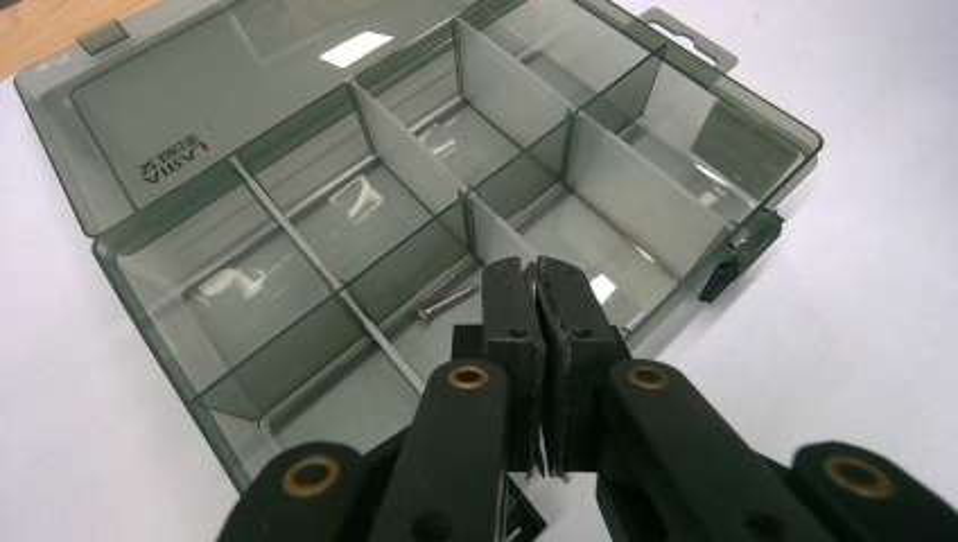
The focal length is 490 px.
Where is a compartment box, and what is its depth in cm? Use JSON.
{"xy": [498, 143], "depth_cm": 20.7}
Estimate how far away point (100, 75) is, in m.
0.226
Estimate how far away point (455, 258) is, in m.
0.179
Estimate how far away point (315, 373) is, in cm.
16.5
